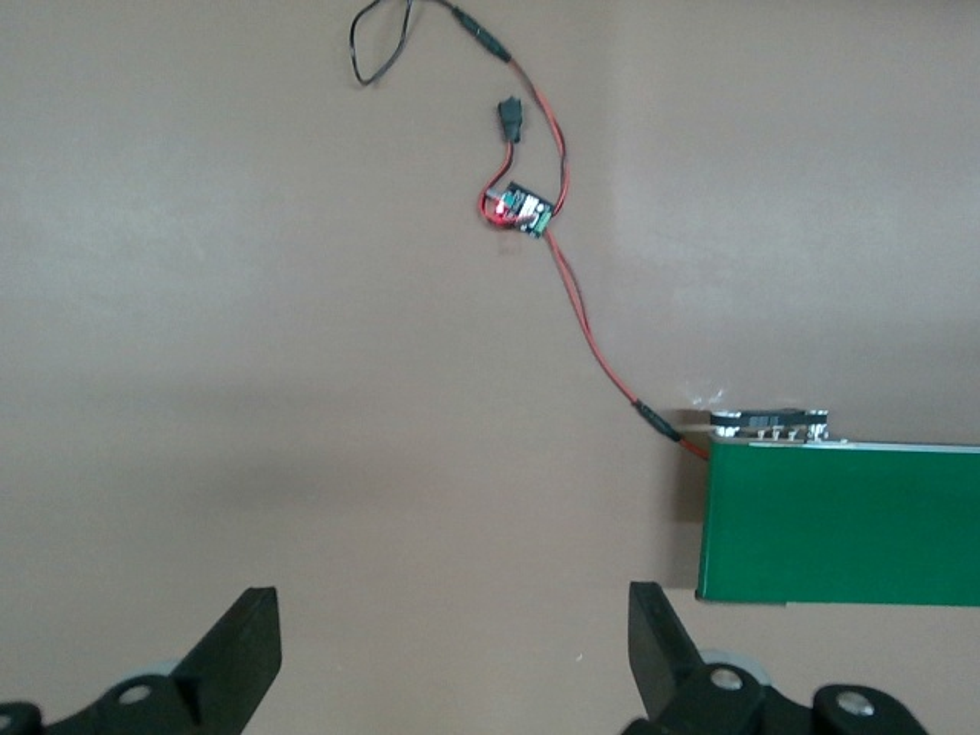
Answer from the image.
Operator: Along its longest axis, how long is the small circuit board near (518, 202) in centimeters?
Robot: About 5.2 cm.
Operator: Can I get the width of the small circuit board near (518, 202) in centimeters?
Robot: About 3.4 cm.
Operator: The small circuit board near (518, 202) — depth in centimeters?
Robot: About 55.6 cm.
